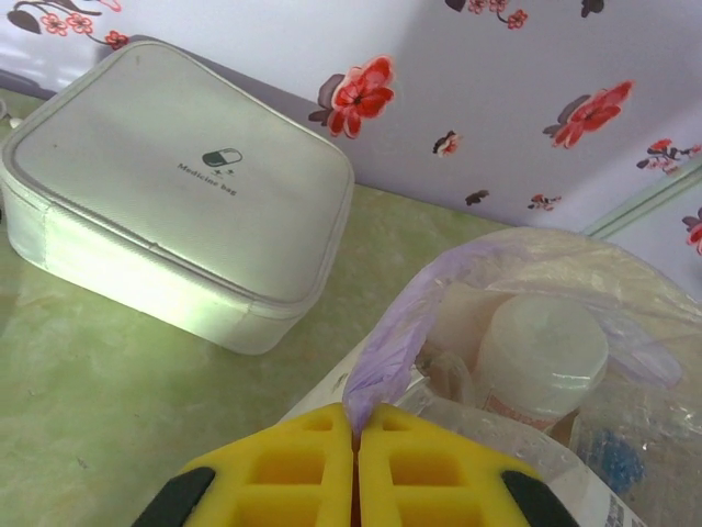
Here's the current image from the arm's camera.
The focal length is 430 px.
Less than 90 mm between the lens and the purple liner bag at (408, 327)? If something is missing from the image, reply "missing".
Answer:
No.
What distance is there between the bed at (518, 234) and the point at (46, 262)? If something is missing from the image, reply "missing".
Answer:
missing
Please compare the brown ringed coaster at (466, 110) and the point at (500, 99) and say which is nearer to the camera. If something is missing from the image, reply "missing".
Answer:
missing
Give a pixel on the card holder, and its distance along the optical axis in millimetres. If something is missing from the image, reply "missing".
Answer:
missing
